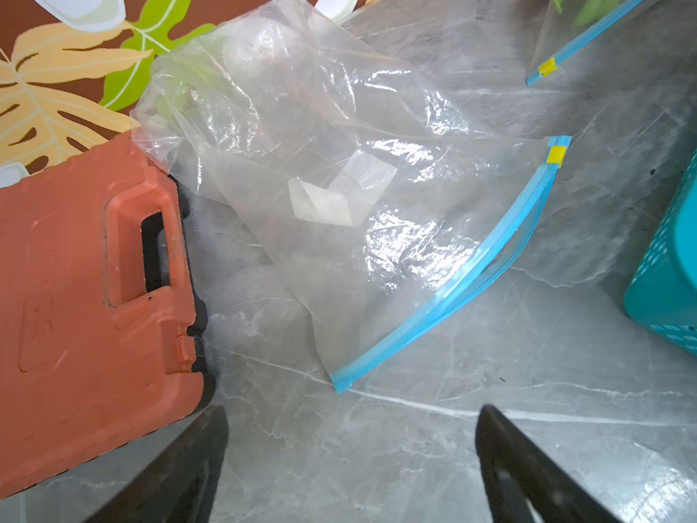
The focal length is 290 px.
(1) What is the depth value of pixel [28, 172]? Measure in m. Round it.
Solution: 0.37
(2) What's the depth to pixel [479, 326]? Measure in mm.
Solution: 232
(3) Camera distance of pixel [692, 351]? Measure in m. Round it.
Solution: 0.20
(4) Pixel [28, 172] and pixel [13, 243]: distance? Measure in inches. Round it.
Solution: 7
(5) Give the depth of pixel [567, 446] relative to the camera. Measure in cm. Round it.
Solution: 20
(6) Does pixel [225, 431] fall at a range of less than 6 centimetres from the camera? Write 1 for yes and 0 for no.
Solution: 0
